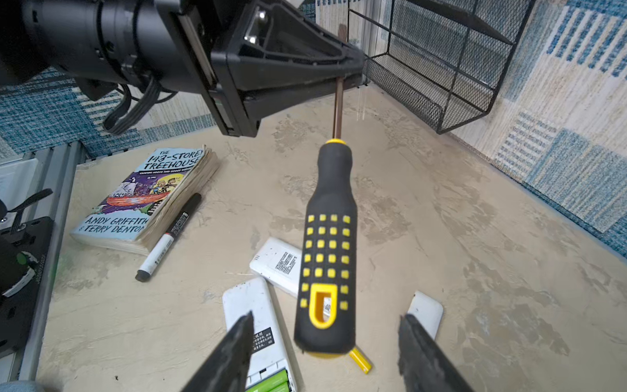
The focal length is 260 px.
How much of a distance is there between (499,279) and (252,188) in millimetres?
400

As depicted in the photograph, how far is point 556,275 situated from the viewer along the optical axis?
0.35 meters

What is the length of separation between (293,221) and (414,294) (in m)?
0.20

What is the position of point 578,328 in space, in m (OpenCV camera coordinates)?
(0.317, 0.148, 0.305)

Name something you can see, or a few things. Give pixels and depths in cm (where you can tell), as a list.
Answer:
- black-and-yellow screwdriver (328, 252): 10.2 cm
- white remote control (258, 312)

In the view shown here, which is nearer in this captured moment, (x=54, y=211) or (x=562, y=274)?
(x=562, y=274)

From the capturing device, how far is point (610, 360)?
0.28 m

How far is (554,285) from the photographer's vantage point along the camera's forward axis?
0.34 metres

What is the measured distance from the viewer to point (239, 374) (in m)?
0.09

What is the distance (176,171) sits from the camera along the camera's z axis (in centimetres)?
46.8

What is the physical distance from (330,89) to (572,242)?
0.45 m

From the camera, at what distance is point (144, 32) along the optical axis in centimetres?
15.1

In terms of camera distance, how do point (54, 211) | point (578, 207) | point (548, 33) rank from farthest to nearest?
point (54, 211)
point (578, 207)
point (548, 33)

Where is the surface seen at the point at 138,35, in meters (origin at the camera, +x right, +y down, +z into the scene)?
(-0.100, -0.086, 0.152)

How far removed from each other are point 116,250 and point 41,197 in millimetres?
140

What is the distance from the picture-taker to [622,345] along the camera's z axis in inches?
11.48

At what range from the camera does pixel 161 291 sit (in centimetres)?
36.0

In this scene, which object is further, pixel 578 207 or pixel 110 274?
pixel 578 207
